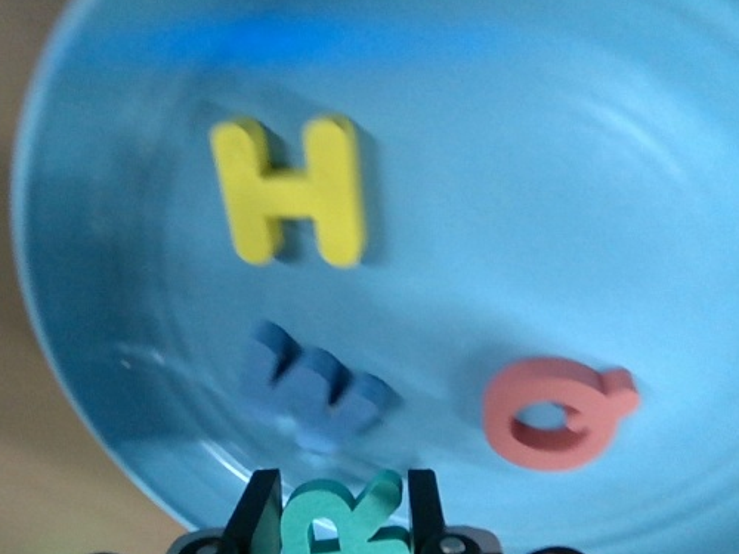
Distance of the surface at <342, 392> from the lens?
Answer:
15.1 centimetres
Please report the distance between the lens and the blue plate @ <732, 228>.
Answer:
11.1 centimetres
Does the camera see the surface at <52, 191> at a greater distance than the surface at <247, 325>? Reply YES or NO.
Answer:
NO
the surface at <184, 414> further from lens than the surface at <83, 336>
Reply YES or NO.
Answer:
YES
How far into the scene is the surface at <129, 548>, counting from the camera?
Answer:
21.9 centimetres
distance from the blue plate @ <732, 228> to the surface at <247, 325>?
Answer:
11.2 centimetres
